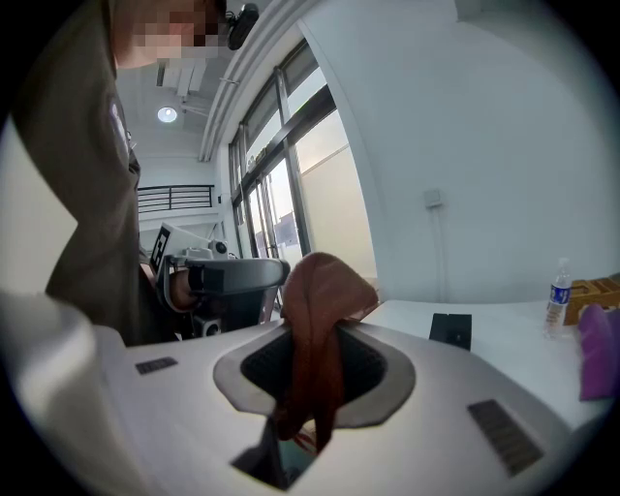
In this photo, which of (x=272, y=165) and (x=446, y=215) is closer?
(x=446, y=215)

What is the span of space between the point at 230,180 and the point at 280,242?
2.575 meters

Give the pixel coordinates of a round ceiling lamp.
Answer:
(166, 114)

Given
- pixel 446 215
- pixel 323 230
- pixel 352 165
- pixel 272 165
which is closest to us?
pixel 446 215

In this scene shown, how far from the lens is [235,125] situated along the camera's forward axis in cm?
272.2

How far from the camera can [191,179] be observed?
313.7 cm

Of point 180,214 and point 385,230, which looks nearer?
point 385,230

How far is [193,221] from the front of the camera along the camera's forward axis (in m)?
3.190

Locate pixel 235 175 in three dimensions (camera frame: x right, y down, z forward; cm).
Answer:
(-181.2, -167.5, 302.2)

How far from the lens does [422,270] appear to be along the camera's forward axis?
2.123 ft

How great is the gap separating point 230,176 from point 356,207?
3493mm

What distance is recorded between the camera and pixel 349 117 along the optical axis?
2.564 feet

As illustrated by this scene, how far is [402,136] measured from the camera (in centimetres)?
60.2

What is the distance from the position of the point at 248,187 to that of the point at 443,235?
2.930 meters

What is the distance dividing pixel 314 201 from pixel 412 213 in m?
1.059

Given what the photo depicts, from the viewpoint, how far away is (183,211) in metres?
2.989

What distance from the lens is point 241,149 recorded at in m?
2.674

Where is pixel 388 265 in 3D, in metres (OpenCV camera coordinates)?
(0.426, 0.107, 0.763)
